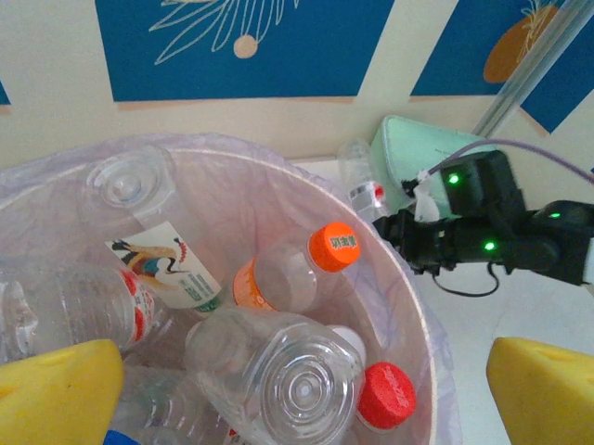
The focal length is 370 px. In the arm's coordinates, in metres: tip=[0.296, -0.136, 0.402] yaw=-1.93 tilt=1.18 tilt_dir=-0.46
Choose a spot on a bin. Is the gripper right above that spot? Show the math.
Bin: at (246, 195)
Spot straight below the gripper: (252, 439)
Offset right in the picture ≈ -0.016 m
Offset up in the picture ≈ 0.171 m
Picture right, in the arm's axes = (cos(yaw), sin(yaw)) = (cos(-1.93), sin(-1.93)) = (-0.352, -0.936)
Picture up, in the arm's axes = (-sin(yaw), cos(yaw)) = (0.936, -0.352)
Move = offset right × picture right + offset up × picture up = -0.016 × (-0.352, -0.936) + 0.171 × (0.936, -0.352) = (0.166, -0.045) m
New position = tip + move = (0.296, -0.136) + (0.166, -0.045) = (0.462, -0.181) m
Distance to move = √(0.166² + (-0.045)²) = 0.172 m
Lined up (within 0.02 m)? 0.172 ≥ 0.02, so no
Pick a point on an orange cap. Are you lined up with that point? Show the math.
Orange cap: at (335, 249)
Spot straight below the gripper: (252, 439)
Offset right in the picture ≈ 0.042 m
Offset up in the picture ≈ 0.102 m
Picture right, in the arm's axes = (cos(yaw), sin(yaw)) = (cos(-1.93), sin(-1.93)) = (-0.352, -0.936)
Picture up, in the arm's axes = (-sin(yaw), cos(yaw)) = (0.936, -0.352)
Move = offset right × picture right + offset up × picture up = 0.042 × (-0.352, -0.936) + 0.102 × (0.936, -0.352) = (0.081, -0.075) m
New position = tip + move = (0.296, -0.136) + (0.081, -0.075) = (0.377, -0.211) m
Distance to move = √(0.081² + (-0.075)²) = 0.110 m
Lined up (within 0.02 m)? 0.110 ≥ 0.02, so no
